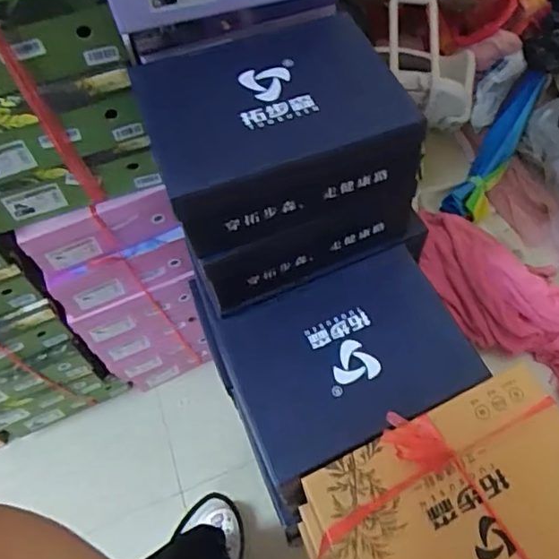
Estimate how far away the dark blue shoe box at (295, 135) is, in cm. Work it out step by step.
Endpoints: (163, 183), (409, 95)
Actual span ≈ 33.0 cm
Span in the image = √((409 - 163)² + (183 - 95)²) = 261 px
Focal length ≈ 560 px
Distance from the camera = focal length · actual span / span in the image = 560 · 33.0 / 261 = 70.8 cm
